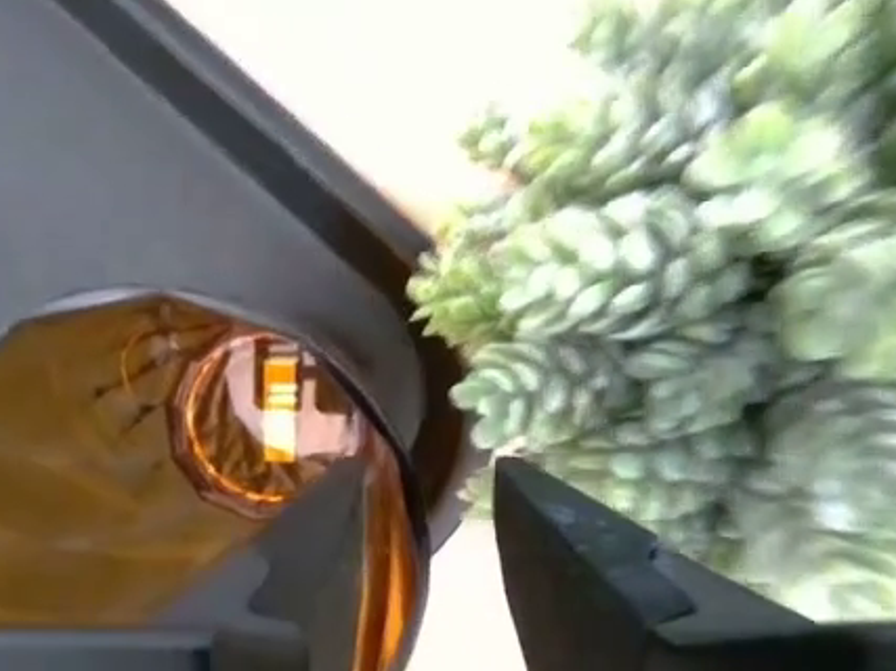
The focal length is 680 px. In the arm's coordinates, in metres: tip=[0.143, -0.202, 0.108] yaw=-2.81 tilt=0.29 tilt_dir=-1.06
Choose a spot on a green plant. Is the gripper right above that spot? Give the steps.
Green plant: at (846, 332)
Spot straight below the gripper: (426, 399)
Offset right in the picture ≈ 0.050 m
Offset up in the picture ≈ 0.024 m
Picture right, in the arm's axes = (cos(yaw), sin(yaw)) = (cos(-2.81), sin(-2.81)) = (-0.946, -0.326)
Picture up, in the arm's axes = (-sin(yaw), cos(yaw)) = (0.326, -0.946)
Move = offset right · picture right + offset up · picture up = 0.050 · (-0.946, -0.326) + 0.024 · (0.326, -0.946) = (-0.039, -0.039) m
New position = tip + move = (0.143, -0.202) + (-0.039, -0.039) = (0.104, -0.241) m
Distance to move = √((-0.039)² + (-0.039)²) = 0.055 m
Lined up (within 0.02 m)? 0.055 ≥ 0.02, so no
